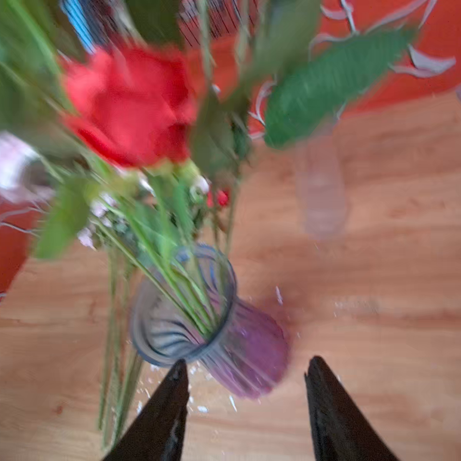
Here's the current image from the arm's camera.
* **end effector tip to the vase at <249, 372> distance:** 231 mm
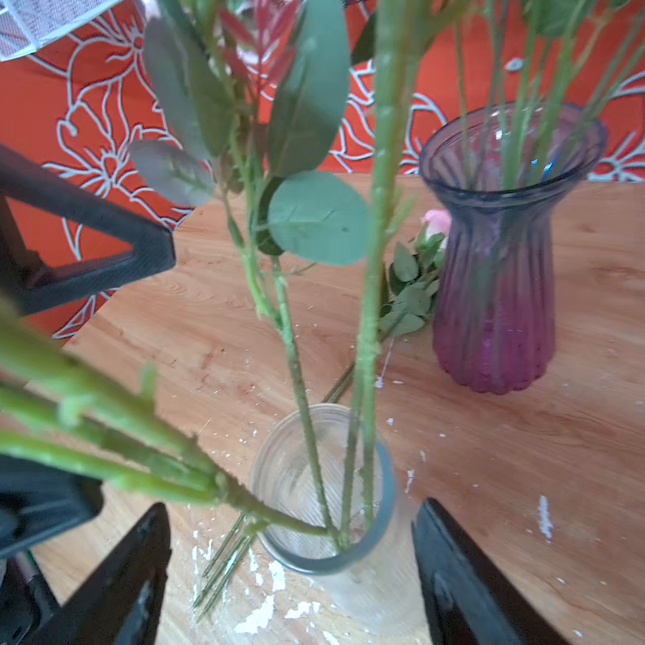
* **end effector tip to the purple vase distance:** 252 mm
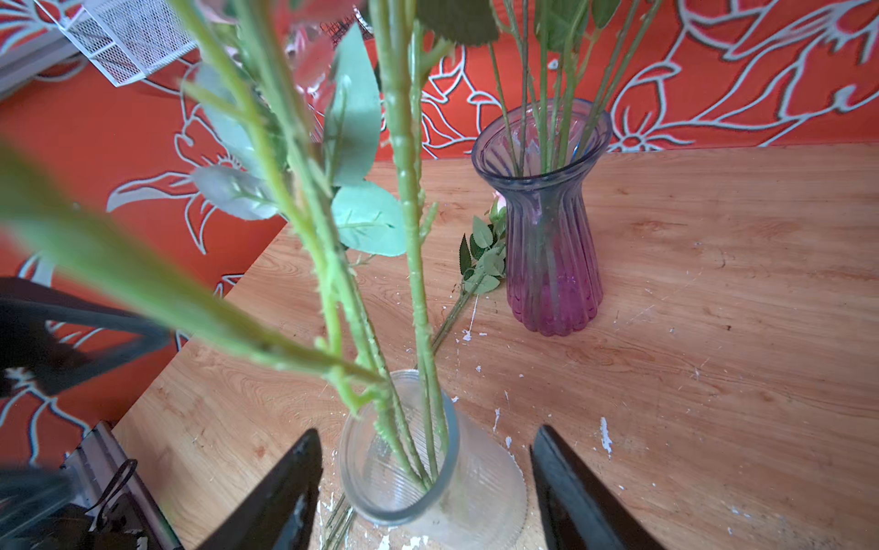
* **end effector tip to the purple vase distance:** 244 mm
